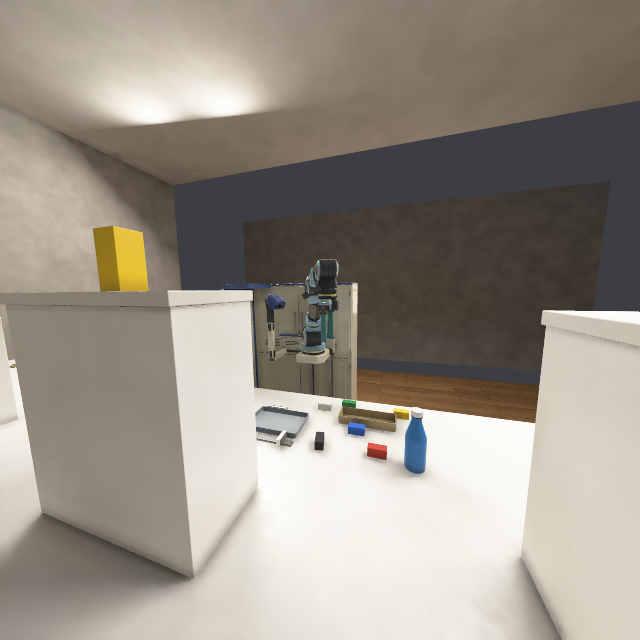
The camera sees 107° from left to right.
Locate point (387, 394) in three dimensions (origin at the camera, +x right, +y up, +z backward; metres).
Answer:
(0.921, -1.017, -3.209)

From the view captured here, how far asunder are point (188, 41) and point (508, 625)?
2.768m

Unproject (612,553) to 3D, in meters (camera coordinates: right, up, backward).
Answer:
(0.345, -0.275, -0.277)

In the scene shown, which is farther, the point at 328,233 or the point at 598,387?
the point at 328,233

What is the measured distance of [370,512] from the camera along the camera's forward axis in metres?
0.558

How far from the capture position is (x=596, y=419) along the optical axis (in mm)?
304

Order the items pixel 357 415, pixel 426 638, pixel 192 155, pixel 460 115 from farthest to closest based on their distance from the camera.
pixel 192 155
pixel 460 115
pixel 357 415
pixel 426 638

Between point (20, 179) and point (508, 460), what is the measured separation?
3.902 metres

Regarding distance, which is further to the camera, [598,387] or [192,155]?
[192,155]

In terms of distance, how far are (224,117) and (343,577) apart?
9.987 feet

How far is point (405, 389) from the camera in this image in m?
3.365

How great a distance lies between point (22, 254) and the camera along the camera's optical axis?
2115 millimetres

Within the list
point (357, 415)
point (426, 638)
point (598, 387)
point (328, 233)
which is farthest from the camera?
point (328, 233)

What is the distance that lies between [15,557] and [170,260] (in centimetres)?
371.7

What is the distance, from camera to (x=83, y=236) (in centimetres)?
252.7

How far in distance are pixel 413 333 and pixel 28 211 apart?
5.262m

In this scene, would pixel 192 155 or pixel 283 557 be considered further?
pixel 192 155

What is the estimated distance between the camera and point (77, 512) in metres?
0.519

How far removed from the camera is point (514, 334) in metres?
4.107

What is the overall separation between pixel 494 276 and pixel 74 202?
5.847 m

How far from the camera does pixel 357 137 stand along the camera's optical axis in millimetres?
2459

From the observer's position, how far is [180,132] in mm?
2356

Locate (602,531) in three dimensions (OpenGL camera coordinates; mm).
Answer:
(349, -261, -291)
